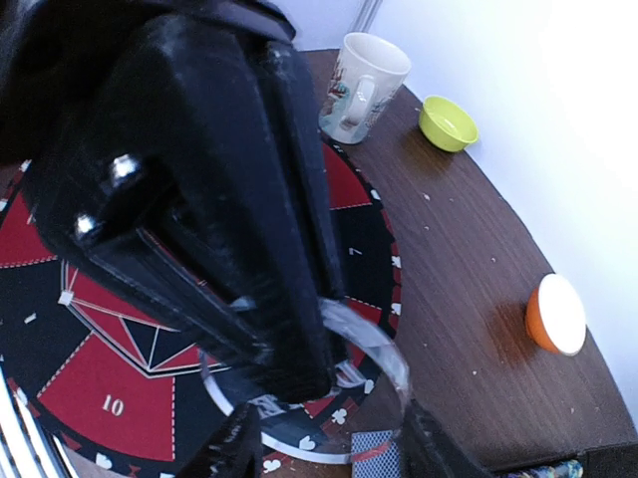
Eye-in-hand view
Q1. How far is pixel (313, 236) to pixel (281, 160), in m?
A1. 0.017

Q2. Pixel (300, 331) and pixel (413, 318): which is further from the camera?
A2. pixel (413, 318)

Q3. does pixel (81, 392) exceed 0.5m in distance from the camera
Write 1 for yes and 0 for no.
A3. 0

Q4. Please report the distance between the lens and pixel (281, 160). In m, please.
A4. 0.067

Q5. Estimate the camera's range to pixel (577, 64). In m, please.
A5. 0.365

